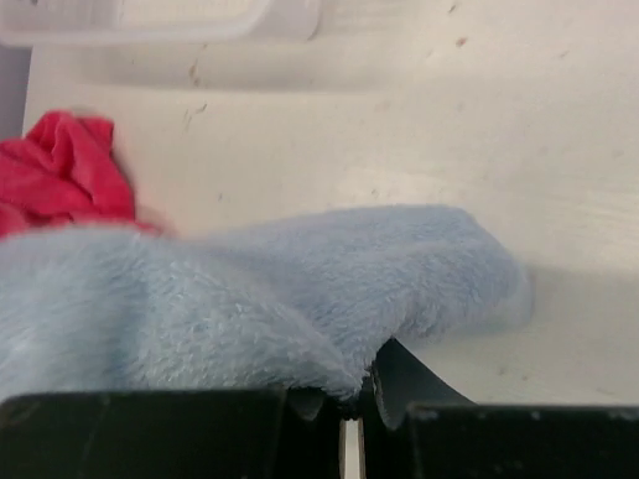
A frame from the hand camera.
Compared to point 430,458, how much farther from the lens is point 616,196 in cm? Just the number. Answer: 25.3
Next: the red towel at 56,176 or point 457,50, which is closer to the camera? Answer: point 457,50
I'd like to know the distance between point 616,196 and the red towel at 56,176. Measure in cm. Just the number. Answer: 53.2
